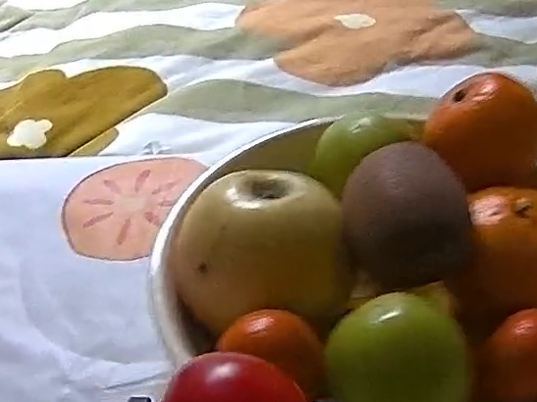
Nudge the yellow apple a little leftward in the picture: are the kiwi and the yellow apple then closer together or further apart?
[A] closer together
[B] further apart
[B]
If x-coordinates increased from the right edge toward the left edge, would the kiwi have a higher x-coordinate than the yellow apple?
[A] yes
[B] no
[B]
